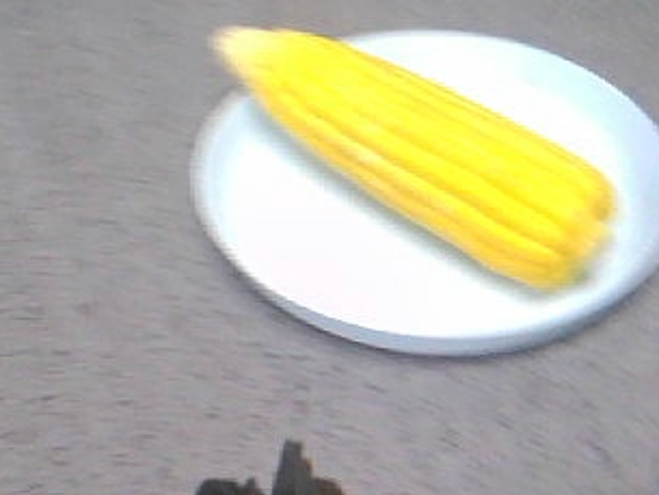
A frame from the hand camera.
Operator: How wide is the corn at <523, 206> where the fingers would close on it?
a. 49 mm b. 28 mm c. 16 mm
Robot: a
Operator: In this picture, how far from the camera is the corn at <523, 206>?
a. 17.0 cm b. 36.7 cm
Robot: b
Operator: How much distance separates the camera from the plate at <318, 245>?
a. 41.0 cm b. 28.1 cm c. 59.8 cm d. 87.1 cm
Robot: a
